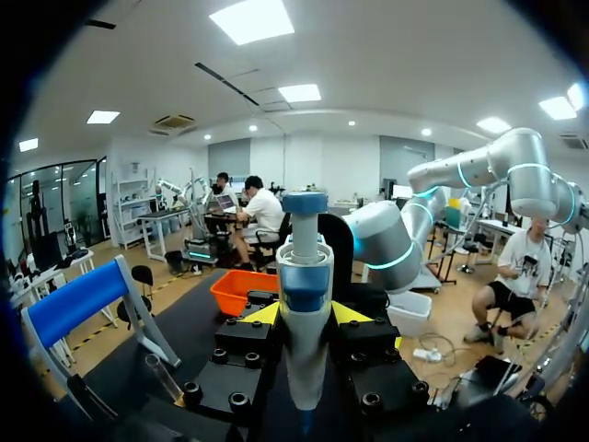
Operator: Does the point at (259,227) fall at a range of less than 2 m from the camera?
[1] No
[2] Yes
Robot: 1
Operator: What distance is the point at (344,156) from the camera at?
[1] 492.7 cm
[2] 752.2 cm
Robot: 1
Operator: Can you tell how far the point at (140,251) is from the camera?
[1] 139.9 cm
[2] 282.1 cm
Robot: 2
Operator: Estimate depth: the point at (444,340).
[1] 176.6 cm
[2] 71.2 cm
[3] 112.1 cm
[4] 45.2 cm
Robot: 3
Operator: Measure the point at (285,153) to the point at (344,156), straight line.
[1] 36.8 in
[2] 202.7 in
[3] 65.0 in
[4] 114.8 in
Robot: 3
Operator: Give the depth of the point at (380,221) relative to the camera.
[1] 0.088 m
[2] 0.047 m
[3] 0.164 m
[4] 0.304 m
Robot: 4
